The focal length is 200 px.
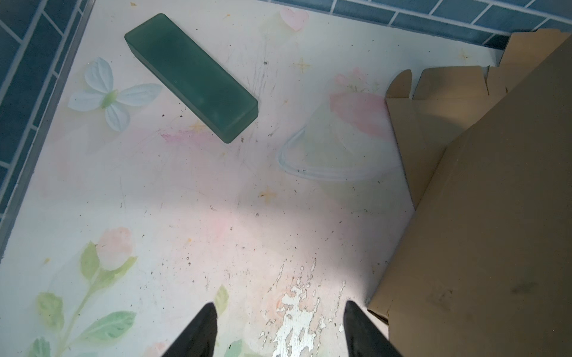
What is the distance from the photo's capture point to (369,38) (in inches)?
14.64

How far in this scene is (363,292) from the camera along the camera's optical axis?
0.864 feet

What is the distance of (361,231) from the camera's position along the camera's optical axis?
0.928 ft

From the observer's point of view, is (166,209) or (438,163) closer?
(166,209)

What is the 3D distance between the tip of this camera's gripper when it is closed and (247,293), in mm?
169

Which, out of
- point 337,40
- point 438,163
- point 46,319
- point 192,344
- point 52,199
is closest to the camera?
point 192,344

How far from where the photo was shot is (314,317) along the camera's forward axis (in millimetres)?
250

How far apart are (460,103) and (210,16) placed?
460 millimetres

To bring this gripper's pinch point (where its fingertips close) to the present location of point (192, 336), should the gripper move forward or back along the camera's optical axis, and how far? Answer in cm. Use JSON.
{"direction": "back", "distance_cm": 2.2}

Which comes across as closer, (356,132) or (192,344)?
(192,344)

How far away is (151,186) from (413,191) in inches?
14.79

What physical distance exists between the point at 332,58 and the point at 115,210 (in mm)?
397

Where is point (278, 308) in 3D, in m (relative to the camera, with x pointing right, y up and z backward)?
(0.001, -0.131, -0.248)

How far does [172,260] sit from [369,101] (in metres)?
0.372

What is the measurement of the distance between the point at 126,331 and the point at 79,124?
0.841 ft

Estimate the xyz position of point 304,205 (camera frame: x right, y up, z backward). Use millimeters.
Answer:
(37, -14, -282)

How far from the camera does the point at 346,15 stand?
0.407 m

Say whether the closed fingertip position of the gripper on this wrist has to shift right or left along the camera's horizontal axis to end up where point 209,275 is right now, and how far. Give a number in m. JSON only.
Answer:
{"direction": "left", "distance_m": 0.083}

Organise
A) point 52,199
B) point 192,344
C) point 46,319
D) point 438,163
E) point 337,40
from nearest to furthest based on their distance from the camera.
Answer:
point 192,344 < point 46,319 < point 52,199 < point 438,163 < point 337,40

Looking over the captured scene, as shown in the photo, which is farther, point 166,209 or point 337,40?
point 337,40

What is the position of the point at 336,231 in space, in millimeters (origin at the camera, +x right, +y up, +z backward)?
(81, -48, -278)

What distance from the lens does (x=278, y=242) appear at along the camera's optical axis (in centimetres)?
26.6

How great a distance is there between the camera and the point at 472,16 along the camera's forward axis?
393 mm

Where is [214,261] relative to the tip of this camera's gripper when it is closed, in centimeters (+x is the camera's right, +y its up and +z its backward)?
(-7.8, -2.6, -15.7)

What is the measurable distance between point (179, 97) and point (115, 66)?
110mm

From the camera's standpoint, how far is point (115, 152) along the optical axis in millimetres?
267

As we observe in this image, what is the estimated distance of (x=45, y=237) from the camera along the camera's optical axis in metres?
0.235
